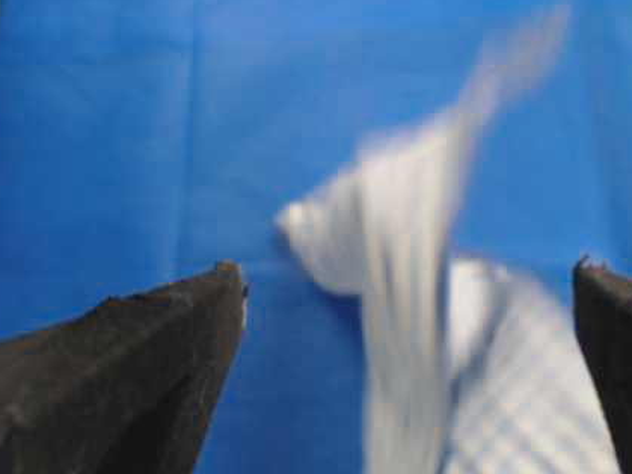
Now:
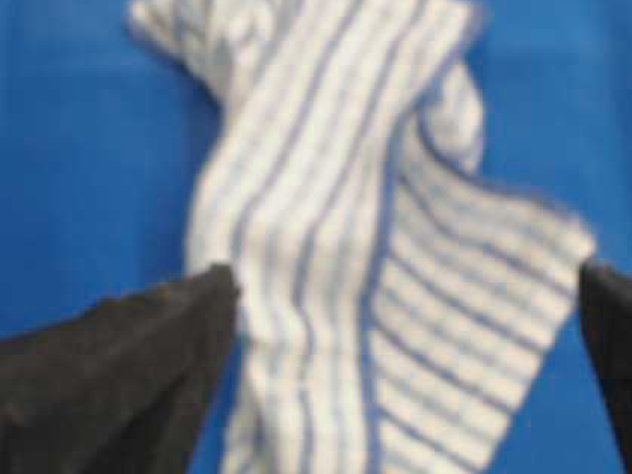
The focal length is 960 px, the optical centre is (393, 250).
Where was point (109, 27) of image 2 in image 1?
[258, 239]
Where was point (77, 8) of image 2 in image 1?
[234, 224]
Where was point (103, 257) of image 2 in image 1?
[254, 410]
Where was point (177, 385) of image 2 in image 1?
on the gripper
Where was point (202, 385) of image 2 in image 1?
on the gripper
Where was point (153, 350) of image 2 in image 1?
on the gripper
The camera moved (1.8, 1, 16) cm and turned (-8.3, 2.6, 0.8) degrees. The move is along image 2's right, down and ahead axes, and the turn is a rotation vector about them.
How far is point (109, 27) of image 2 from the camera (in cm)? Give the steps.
Same point in image 1: (258, 239)
Lens distortion: small
With the camera's turn undone = (258, 239) rotated by (8.3, -2.6, -0.8) degrees = (210, 100)
Disparity in x = 210 - 109 = 101 px
Pixels from centre = 210 - 393 = -183 px
Depth = (focal length · move right - pixels from centre · move ahead) / disparity = (960 · 1.8 - (-183) · 16) / 101 = (1728 - (-2928)) / 101 = 4656 / 101 = 46.1 cm
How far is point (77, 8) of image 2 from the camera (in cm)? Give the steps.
Same point in image 1: (234, 224)
Lens distortion: small
With the camera's turn undone = (234, 224) rotated by (8.3, -2.6, -0.8) degrees = (185, 85)
Disparity in x = 185 - 77 = 108 px
Pixels from centre = 185 - 393 = -208 px
Depth = (focal length · move right - pixels from centre · move ahead) / disparity = (960 · 1.8 - (-208) · 16) / 108 = (1728 - (-3328)) / 108 = 5056 / 108 = 46.8 cm
